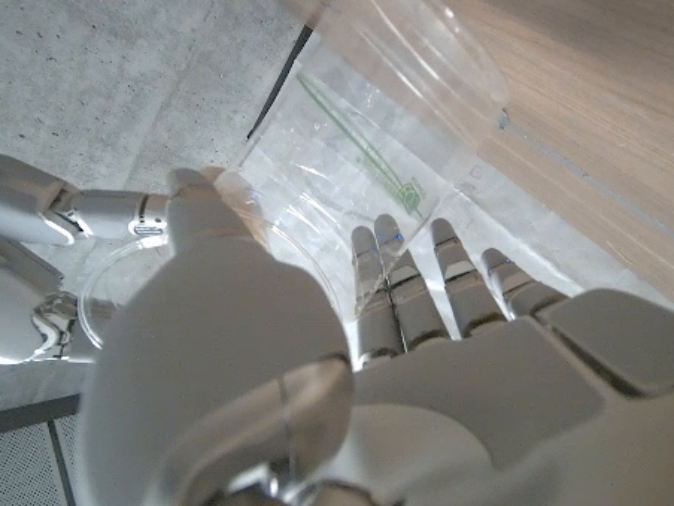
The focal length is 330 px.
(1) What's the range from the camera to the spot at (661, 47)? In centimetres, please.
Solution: 13.4 centimetres or so.
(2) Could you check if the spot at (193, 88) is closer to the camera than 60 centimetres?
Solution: No.
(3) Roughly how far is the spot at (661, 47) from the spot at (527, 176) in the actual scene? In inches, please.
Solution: That's roughly 15.2 inches.
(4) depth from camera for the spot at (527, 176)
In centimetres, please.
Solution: Close to 48.8 centimetres.
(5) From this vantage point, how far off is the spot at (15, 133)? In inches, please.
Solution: Maybe 32.8 inches.
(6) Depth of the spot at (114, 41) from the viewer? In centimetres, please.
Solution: Estimated at 82.0 centimetres.
